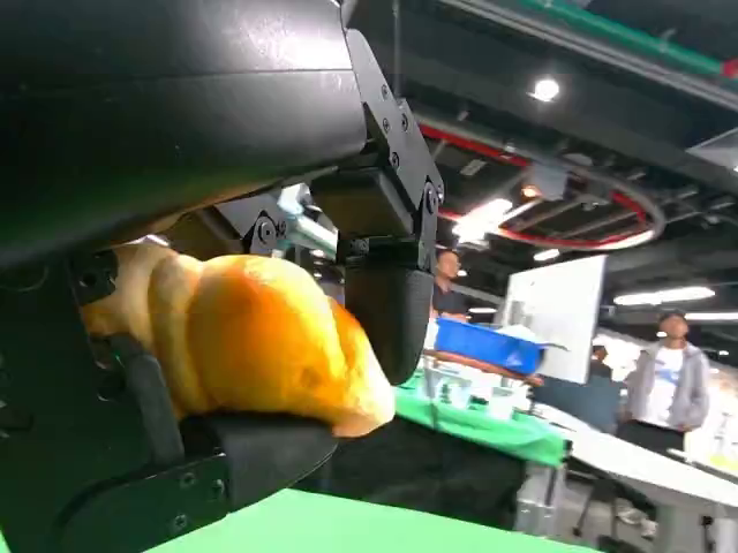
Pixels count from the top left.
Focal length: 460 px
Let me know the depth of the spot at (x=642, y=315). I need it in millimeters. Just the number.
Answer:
5275
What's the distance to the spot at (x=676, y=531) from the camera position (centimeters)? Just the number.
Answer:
94.1
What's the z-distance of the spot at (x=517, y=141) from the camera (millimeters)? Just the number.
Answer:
3911
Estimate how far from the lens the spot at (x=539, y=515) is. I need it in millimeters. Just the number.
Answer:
835
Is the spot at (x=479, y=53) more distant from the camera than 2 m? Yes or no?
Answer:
Yes.
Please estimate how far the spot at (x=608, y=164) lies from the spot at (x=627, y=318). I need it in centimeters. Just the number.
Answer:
219.2
